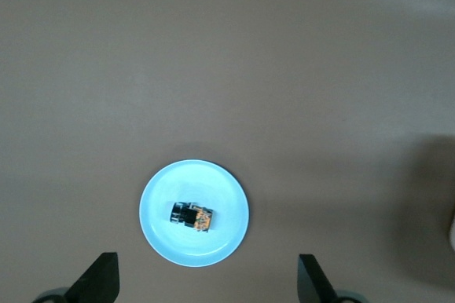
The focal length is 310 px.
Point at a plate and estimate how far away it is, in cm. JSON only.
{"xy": [225, 191], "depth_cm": 52.5}
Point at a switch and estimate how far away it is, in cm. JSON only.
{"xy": [192, 217], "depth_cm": 50.5}
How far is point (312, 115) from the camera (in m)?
0.512
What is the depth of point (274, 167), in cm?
52.2
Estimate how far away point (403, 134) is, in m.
0.506
